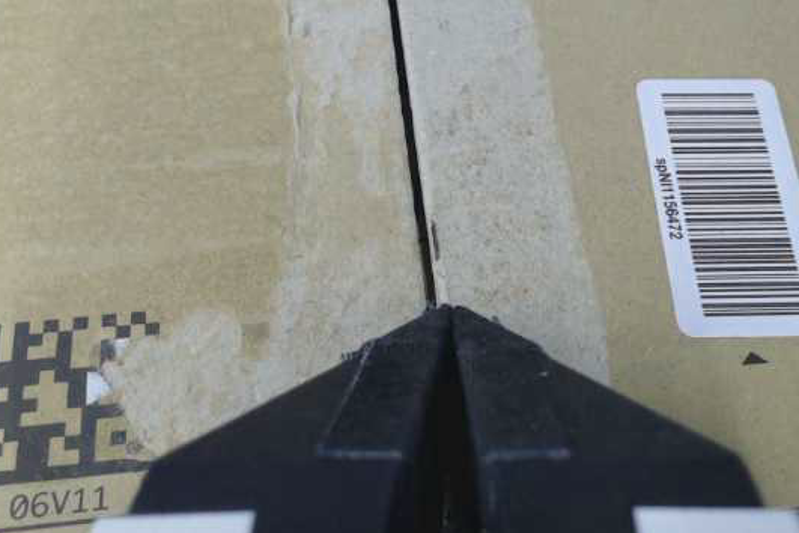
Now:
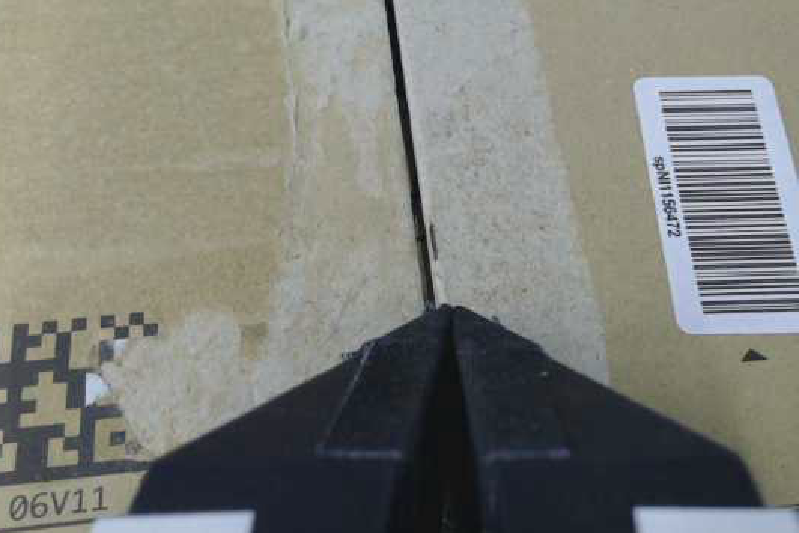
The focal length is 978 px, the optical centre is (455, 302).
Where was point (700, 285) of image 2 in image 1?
[701, 287]
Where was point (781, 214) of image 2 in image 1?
[782, 217]
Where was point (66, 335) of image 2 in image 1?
[68, 334]
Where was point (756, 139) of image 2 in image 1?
[757, 142]
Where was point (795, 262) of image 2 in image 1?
[795, 266]
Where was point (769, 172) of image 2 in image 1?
[770, 175]
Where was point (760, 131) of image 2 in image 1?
[762, 135]
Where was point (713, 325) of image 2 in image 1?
[714, 328]
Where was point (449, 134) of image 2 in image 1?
[451, 133]
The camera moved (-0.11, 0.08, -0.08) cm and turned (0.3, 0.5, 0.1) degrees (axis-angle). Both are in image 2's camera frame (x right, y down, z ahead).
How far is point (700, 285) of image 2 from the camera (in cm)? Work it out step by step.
Same point in image 1: (701, 287)
Lens distortion: small
Corrected for the turn = (701, 287) rotated by (-0.3, -0.5, -0.1) degrees = (692, 292)
Disparity in x = 692 - 700 = -8 px, too small to triangulate
Depth by eye ≈ 17.2 cm
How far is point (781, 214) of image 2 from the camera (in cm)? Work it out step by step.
Same point in image 1: (782, 217)
Lens distortion: small
Corrected for the turn = (782, 217) rotated by (-0.3, -0.5, -0.1) degrees = (772, 222)
Disparity in x = 772 - 781 = -9 px, too small to triangulate
Depth by eye ≈ 17.8 cm
